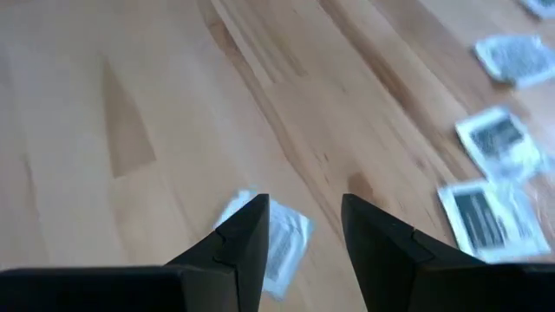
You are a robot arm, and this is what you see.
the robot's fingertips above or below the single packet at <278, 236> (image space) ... Above.
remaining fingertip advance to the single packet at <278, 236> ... 2.1 in.
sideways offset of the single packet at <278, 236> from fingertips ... Left 0.5 in.
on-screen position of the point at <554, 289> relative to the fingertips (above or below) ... Below.
